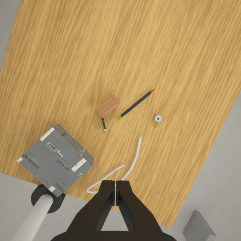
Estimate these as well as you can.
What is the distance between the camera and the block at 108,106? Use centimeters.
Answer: 42.1cm.
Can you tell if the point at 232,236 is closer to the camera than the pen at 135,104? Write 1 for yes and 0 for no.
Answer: 0
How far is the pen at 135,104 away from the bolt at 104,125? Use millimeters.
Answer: 104mm.
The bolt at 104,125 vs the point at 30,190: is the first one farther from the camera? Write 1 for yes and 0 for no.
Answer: 0
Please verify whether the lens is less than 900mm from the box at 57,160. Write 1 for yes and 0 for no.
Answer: 1
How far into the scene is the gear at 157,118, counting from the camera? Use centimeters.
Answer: 45.3cm.
